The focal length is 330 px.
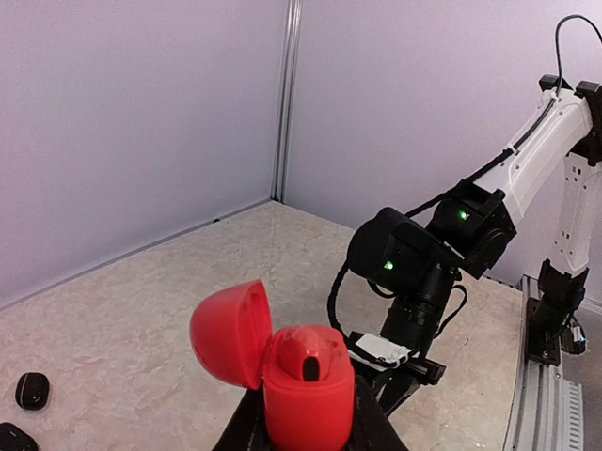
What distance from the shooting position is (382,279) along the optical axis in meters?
0.304

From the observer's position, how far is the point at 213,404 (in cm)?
34.1

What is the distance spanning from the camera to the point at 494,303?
575 millimetres

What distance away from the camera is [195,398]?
344 mm

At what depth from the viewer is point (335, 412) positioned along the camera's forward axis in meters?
0.061

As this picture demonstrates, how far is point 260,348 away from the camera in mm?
74

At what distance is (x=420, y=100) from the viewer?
2.323ft

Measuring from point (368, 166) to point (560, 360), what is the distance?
2.082ft

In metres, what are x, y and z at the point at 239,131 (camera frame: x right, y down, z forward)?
(-0.161, -0.243, 0.818)

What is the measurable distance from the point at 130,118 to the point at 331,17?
571mm

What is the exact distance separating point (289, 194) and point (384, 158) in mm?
334

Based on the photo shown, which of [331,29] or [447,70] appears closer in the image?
[447,70]

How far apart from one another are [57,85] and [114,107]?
124mm

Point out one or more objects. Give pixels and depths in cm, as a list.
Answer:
- case (306, 395): 6.1 cm

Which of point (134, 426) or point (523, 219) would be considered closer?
point (134, 426)

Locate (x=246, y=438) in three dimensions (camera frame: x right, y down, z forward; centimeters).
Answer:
(-1.1, 4.3, 5.8)

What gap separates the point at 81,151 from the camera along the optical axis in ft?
1.628

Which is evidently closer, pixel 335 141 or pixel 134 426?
pixel 134 426
